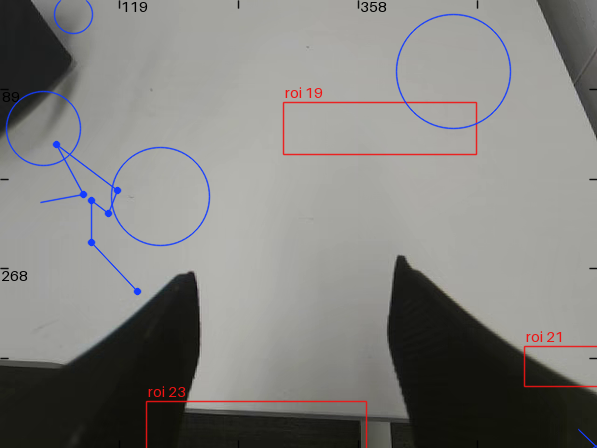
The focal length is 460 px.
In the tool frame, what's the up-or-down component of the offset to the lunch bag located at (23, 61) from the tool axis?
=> 0.019 metres up
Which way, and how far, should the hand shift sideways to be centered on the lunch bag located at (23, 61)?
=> 0.248 metres to the left
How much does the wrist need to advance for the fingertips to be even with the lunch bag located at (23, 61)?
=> 0.356 metres
